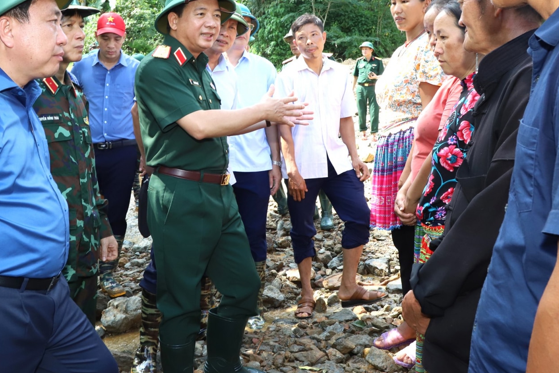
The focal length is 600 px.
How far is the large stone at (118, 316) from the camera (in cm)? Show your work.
Endpoints: (101, 314), (141, 314)
Physical size ≈ 30.0 cm
Apparent size = 141 - 101 = 40 px
Depth = focal length × physical size / apparent size = 600 × 30.0 / 40 = 450.0 cm
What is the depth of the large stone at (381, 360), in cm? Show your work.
Endpoints: (364, 350), (398, 369)
Physical size ≈ 24.2 cm
Apparent size = √((398 - 364)² + (369 - 350)²) = 39 px
Depth = focal length × physical size / apparent size = 600 × 24.2 / 39 = 372.3 cm
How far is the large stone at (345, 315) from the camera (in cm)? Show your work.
Endpoints: (329, 317), (357, 316)
Physical size ≈ 21.3 cm
Apparent size = √((357 - 329)² + (317 - 316)²) = 28 px
Depth = focal length × physical size / apparent size = 600 × 21.3 / 28 = 456.4 cm
